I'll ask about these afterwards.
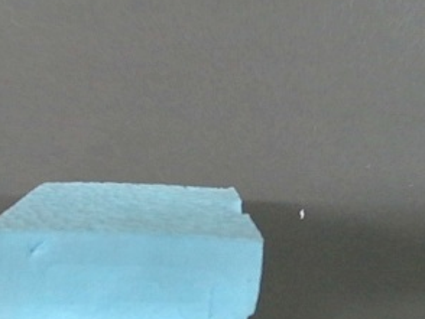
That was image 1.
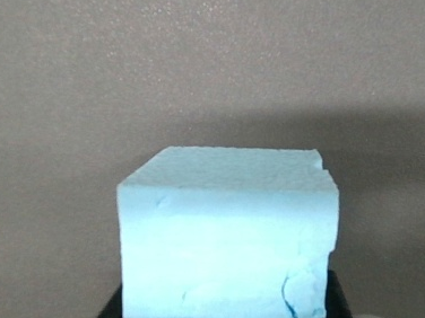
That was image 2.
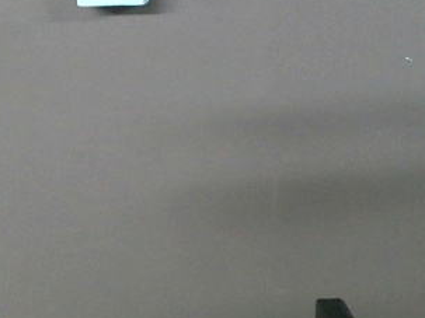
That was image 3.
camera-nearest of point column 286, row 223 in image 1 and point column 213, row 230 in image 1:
point column 213, row 230 in image 1
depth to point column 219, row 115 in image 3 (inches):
21.7
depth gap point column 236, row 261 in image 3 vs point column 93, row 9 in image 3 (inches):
3.5
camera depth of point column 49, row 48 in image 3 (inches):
20.6
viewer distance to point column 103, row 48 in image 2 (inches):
6.6
